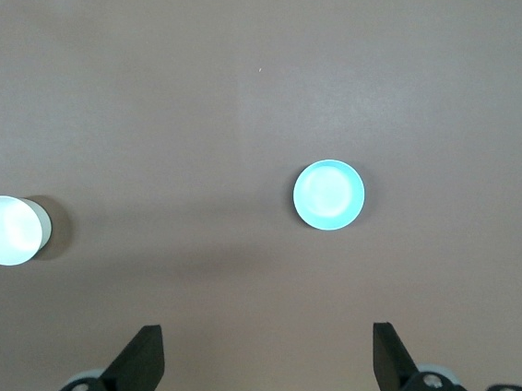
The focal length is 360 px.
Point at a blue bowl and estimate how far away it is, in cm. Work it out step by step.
Location: (328, 195)
Opposite edges: (292, 195), (364, 195)
Size in the image = 364 - 292 = 72 px
True size ~ 12.5 cm
Distance from the camera = focal length * true size / size in the image = 360 * 12.5 / 72 = 62.5 cm
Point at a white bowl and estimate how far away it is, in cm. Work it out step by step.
Location: (14, 231)
Opposite edges: (23, 198), (23, 263)
Size in the image = 263 - 198 = 65 px
True size ~ 11.0 cm
Distance from the camera = focal length * true size / size in the image = 360 * 11.0 / 65 = 60.9 cm
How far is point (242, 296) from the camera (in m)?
0.67
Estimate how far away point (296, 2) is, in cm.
59.5
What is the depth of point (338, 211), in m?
0.64
